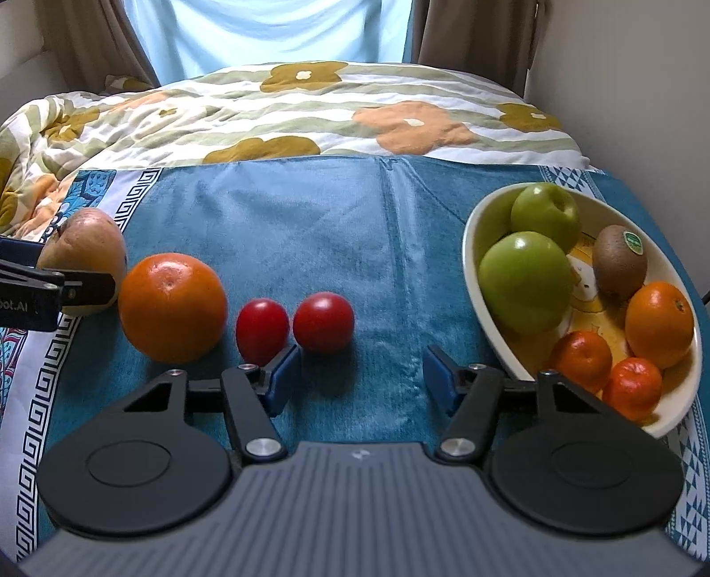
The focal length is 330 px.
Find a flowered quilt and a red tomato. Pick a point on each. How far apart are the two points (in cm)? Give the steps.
Flowered quilt: pixel (270, 111), depth ≈ 79.3 cm
Red tomato: pixel (324, 321), depth ≈ 16.3 cm
Difference in the image plane ≈ 51.4 cm
Depth difference = 79.3 − 16.3 = 63.0 cm
Straight-line distance = √(difference in the image plane² + depth difference²) = √(51.4² + 63.0²) = 81.3 cm
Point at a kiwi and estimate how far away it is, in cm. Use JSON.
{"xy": [620, 263], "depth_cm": 17.7}
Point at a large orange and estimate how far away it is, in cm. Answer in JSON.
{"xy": [171, 297], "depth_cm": 13.9}
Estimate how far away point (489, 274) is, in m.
0.16
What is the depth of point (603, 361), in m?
0.13
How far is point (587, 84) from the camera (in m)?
0.78
